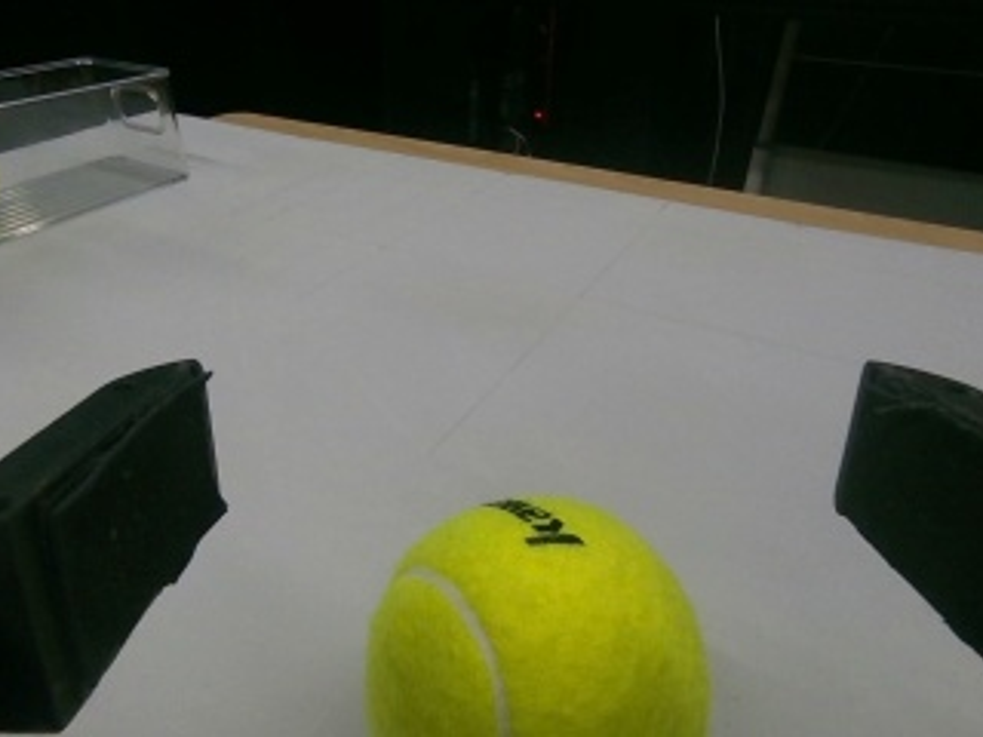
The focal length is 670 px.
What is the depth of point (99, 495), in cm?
6.6
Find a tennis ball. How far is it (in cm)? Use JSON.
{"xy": [536, 624], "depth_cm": 10.3}
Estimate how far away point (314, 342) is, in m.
0.293
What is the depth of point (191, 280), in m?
0.346
